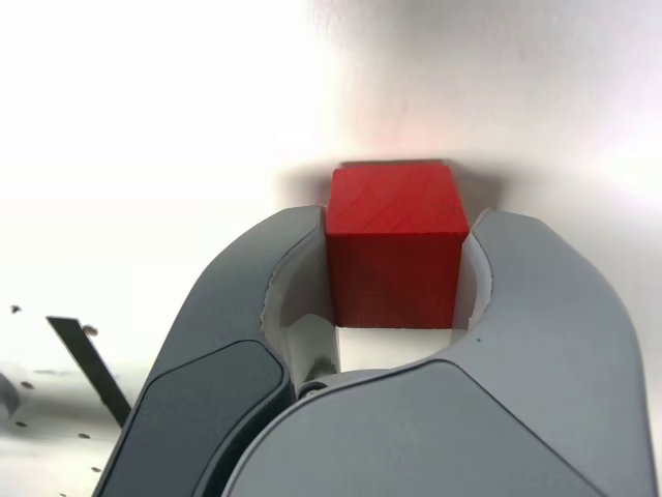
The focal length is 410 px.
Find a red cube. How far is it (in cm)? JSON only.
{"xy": [394, 243], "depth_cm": 10.9}
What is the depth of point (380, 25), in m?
0.121
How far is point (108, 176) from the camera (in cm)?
16.6
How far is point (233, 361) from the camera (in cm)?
7.2
